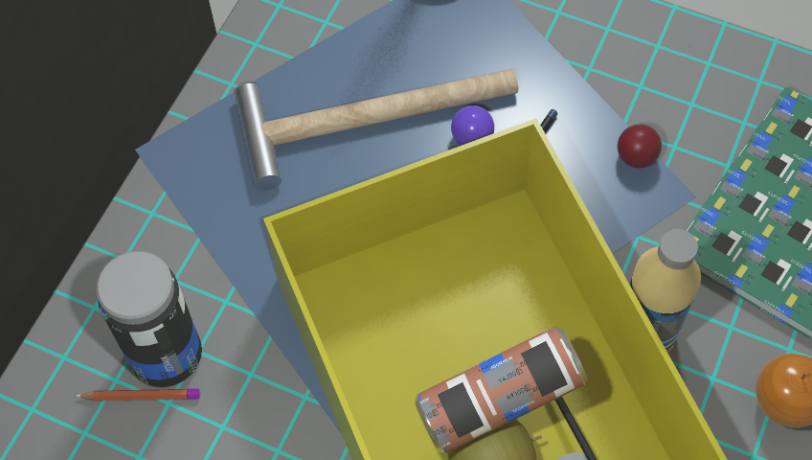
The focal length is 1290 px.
camera range to the pencil located at (142, 394): 1.15m.
d(the hammer located at (350, 116), the ball located at (639, 146)): 0.28m.
the jar located at (148, 318) z distance from camera: 1.04m.
d(the spot at (302, 154), the pencil located at (142, 394)): 0.29m.
depth at the spot at (92, 312): 1.20m.
estimated depth of the hammer located at (350, 116): 1.27m.
